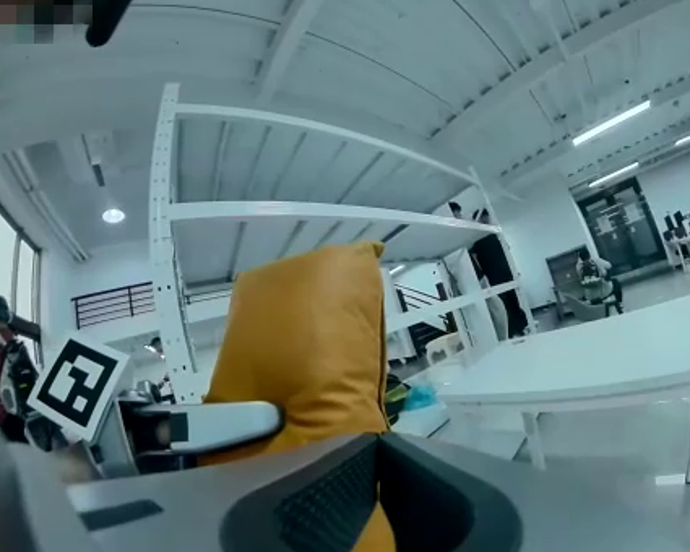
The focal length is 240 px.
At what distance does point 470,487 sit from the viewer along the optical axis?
0.05 metres

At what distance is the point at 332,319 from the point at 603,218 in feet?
21.78

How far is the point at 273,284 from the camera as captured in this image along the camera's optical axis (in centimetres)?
22.8

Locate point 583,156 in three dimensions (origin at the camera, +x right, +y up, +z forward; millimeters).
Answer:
(4340, 2514, 3201)

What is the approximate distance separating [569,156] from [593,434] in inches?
188.28

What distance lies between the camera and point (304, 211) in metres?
0.78

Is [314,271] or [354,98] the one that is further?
[354,98]

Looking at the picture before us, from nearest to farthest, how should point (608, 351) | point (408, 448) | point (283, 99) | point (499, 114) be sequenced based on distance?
point (408, 448) < point (608, 351) < point (283, 99) < point (499, 114)

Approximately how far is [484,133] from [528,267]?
2926 mm

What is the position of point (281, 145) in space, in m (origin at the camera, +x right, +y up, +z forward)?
(-0.284, 0.571, 1.039)

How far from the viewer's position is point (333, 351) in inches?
7.25

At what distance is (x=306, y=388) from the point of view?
16.6 centimetres

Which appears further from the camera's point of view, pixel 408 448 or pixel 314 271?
pixel 314 271

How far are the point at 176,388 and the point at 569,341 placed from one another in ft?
3.65

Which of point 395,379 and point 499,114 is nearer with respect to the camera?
point 395,379

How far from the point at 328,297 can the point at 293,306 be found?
0.03m

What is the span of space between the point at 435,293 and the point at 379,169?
3.89 metres

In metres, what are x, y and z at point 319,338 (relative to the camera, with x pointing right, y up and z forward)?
(-0.021, -0.048, 0.186)

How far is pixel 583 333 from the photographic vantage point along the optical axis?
1.913ft

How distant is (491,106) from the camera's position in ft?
6.53

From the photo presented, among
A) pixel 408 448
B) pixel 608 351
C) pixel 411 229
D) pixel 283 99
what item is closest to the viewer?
pixel 408 448

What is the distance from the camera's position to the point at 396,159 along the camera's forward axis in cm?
132.3

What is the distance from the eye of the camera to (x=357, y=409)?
165mm
